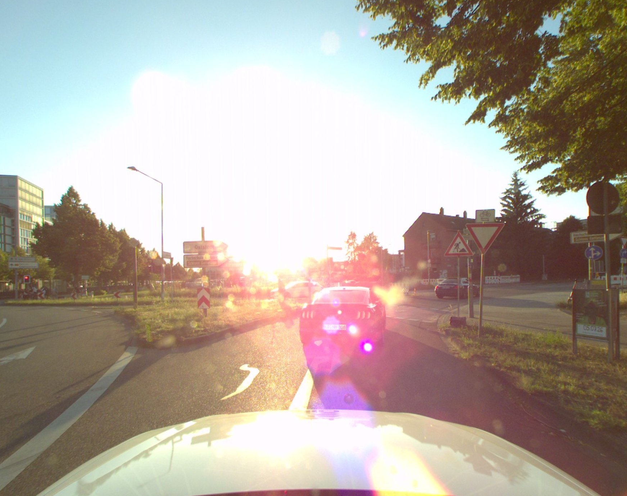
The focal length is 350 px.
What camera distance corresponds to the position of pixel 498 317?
1341 centimetres

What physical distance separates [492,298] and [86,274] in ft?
156

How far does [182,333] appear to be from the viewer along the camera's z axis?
31.1 ft

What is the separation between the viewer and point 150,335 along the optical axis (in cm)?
964

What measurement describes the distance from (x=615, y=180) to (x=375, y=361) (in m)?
5.12

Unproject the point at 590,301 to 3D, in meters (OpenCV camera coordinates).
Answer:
(4.86, 0.94, 6.23)

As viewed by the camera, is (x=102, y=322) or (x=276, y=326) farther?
(x=102, y=322)

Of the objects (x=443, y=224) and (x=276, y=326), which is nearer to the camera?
(x=276, y=326)

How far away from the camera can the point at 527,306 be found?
1740 centimetres

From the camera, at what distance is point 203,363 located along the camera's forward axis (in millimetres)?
6719

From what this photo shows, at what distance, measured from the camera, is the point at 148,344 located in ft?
27.1

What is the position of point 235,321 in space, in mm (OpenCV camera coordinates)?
(-2771, 2559, 12071)

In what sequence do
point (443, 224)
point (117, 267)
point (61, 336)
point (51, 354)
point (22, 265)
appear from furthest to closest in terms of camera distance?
point (443, 224), point (117, 267), point (22, 265), point (61, 336), point (51, 354)

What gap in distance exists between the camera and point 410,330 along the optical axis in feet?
35.7

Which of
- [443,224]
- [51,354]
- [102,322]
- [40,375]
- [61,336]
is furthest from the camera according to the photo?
[443,224]

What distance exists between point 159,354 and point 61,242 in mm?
46029

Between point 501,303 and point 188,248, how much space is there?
1695 cm

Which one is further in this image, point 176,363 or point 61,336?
point 61,336

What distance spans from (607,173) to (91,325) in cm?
1648

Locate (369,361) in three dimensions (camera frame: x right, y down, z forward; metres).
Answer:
(1.11, 2.22, 6.81)

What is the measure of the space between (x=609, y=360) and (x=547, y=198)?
3.08 meters

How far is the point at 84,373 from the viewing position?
5986 mm

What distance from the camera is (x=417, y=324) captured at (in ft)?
39.8
